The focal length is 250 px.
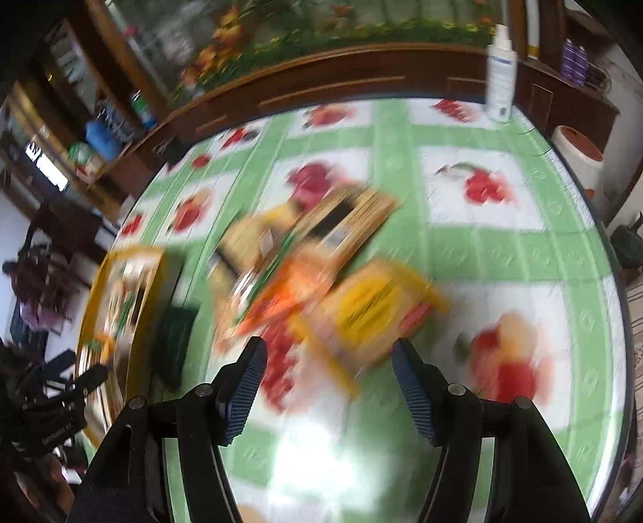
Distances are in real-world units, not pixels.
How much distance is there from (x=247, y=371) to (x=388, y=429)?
0.122m

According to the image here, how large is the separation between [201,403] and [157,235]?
0.372 meters

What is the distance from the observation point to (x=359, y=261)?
215 millimetres

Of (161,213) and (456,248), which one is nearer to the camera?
(456,248)

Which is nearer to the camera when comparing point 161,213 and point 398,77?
point 161,213

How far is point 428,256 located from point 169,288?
28.0cm

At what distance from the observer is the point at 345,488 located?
123mm

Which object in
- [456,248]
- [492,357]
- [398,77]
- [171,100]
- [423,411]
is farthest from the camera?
[171,100]

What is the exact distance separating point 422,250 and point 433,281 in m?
0.031

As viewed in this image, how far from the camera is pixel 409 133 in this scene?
29.1 cm

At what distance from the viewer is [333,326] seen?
0.174 meters

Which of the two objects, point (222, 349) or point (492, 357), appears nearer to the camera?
point (492, 357)

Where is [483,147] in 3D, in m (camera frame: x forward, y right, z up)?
(0.248, 0.208, 0.152)

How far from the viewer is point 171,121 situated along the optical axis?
39.23 inches

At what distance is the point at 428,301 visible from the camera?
0.164 metres

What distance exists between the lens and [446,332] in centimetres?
16.4

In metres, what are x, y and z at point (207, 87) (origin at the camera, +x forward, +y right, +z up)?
(0.888, -0.552, 0.849)

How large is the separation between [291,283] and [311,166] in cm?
17.6

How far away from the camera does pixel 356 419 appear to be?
0.151 meters

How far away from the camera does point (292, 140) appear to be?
34.9cm

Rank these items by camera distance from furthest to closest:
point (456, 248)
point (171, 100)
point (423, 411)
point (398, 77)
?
1. point (171, 100)
2. point (398, 77)
3. point (456, 248)
4. point (423, 411)

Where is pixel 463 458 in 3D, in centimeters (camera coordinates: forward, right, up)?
(3.8, 3.4, -4.7)

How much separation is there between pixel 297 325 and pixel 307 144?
0.262m
